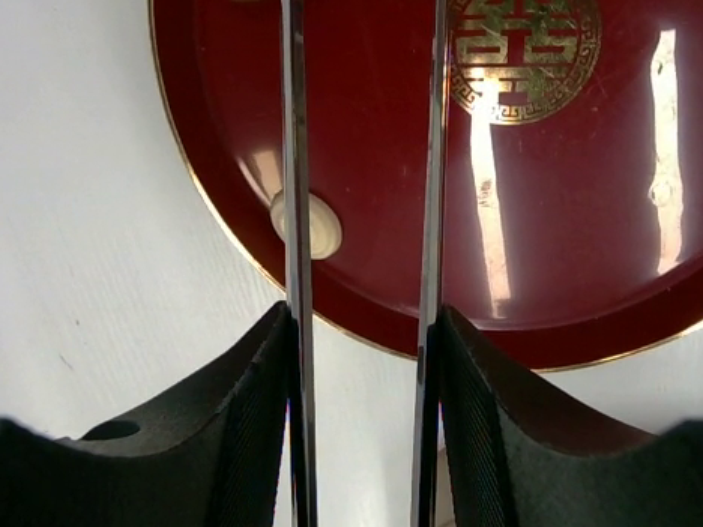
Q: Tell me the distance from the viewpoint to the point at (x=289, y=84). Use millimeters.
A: approx. 263 millimeters
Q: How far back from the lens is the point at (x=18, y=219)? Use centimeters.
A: approx. 31 centimeters
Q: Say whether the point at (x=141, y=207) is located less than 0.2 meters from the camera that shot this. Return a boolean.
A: false
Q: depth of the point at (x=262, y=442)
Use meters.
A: approx. 0.10 meters
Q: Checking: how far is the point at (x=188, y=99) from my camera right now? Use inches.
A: approx. 10 inches
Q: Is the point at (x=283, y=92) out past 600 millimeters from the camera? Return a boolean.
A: false
